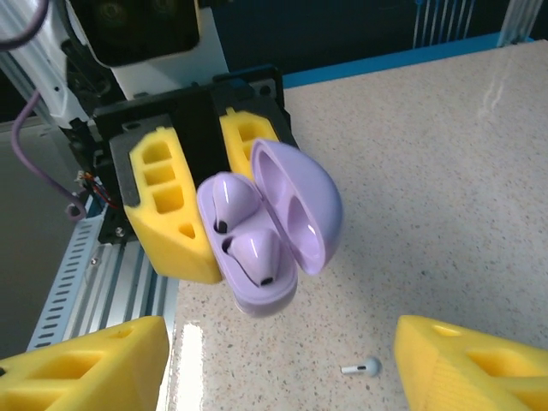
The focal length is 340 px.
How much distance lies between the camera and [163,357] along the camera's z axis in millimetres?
91

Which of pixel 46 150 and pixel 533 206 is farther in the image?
pixel 46 150

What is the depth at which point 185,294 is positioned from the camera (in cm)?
39.0

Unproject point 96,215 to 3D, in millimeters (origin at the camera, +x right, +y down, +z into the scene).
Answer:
(-271, 10, 504)

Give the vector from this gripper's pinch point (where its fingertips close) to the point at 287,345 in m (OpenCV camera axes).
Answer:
(0.011, 0.101, 0.240)

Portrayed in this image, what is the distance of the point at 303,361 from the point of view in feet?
1.05

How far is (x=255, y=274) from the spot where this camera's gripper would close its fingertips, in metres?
0.02

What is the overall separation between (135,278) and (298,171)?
0.38m

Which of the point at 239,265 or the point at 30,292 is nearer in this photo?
the point at 239,265

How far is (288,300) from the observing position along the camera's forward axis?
0.322 ft

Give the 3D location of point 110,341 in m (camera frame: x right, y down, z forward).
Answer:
(-0.037, 0.030, 0.075)

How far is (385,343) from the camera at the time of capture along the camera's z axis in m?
0.32

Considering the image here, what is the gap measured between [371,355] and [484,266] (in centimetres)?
16.0

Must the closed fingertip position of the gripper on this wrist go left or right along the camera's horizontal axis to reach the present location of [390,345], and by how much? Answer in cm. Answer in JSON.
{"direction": "right", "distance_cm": 10.9}

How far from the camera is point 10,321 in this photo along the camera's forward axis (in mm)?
403

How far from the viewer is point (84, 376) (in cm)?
6.1

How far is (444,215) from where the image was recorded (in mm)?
409

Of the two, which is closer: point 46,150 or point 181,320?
point 181,320

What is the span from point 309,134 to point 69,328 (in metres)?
0.43

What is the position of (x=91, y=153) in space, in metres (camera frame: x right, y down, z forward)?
(-0.223, -0.067, 0.404)

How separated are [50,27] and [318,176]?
28.9 cm

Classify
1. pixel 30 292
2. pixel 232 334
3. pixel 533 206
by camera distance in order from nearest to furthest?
pixel 232 334
pixel 533 206
pixel 30 292

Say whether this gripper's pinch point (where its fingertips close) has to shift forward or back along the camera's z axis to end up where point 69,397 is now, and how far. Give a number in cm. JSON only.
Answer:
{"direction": "back", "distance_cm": 3.8}

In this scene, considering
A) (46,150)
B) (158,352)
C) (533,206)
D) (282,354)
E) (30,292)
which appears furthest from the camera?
(46,150)

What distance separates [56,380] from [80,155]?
0.41 meters

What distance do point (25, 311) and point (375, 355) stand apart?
16.31 inches

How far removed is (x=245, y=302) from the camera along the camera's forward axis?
0.309 ft
